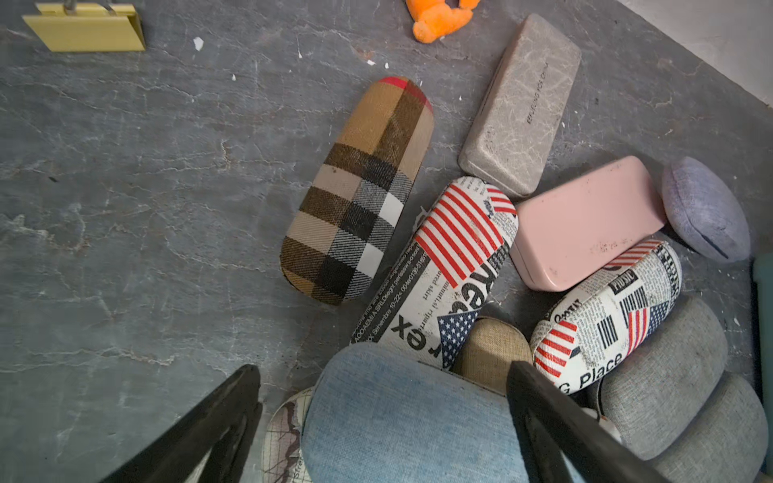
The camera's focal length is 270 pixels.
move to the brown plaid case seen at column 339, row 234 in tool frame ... Left by 3 centimeters, then up by 1 centimeter, then forward by 8 centimeters
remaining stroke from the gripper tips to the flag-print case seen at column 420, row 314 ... 6 centimeters
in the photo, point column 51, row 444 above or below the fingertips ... Below
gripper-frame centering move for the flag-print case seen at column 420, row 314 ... Right by 2 centimeters, then down by 3 centimeters
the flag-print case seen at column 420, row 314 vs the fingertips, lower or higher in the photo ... Higher
